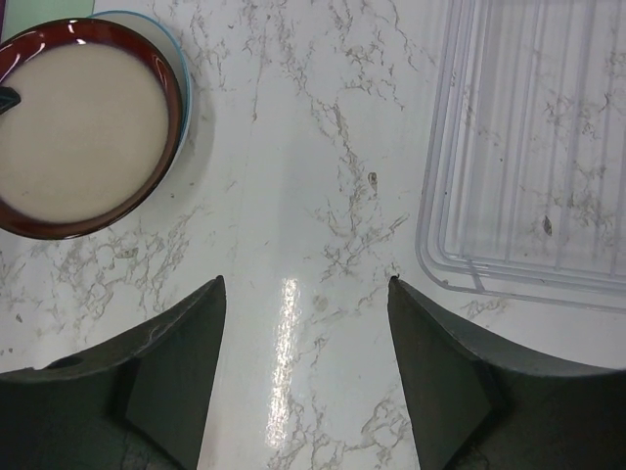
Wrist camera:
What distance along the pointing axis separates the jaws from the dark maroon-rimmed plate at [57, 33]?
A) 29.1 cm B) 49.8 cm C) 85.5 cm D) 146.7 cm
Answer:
A
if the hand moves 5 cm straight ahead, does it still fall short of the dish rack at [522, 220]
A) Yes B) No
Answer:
A
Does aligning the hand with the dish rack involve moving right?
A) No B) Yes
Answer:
B
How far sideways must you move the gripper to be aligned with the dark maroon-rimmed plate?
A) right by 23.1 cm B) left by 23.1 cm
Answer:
B
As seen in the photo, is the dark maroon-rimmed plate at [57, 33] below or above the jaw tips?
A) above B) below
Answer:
A
